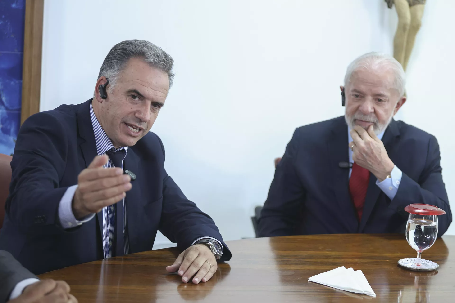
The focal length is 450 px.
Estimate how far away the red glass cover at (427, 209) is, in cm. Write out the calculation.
Endpoints: (404, 208), (444, 211)
Actual size ≈ 13.3 cm
Size in pixels = √((444 - 404)² + (211 - 208)²) = 40 px
Distance = focal length · actual size / size in pixels = 450 · 13.3 / 40 = 149.6 cm
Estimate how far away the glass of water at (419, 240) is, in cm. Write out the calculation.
Endpoints: (425, 203), (417, 270)
Actual size ≈ 21.7 cm
Size in pixels = √((425 - 417)² + (270 - 203)²) = 67 px
Distance = focal length · actual size / size in pixels = 450 · 21.7 / 67 = 145.7 cm
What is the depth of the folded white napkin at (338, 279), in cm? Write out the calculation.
Endpoints: (308, 279), (376, 295)
Actual size ≈ 19.9 cm
Size in pixels = √((376 - 308)² + (295 - 279)²) = 70 px
Distance = focal length · actual size / size in pixels = 450 · 19.9 / 70 = 127.9 cm
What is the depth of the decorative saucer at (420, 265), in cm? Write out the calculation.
Endpoints: (397, 262), (438, 266)
Actual size ≈ 13.4 cm
Size in pixels = √((438 - 397)² + (266 - 262)²) = 41 px
Distance = focal length · actual size / size in pixels = 450 · 13.4 / 41 = 147.1 cm
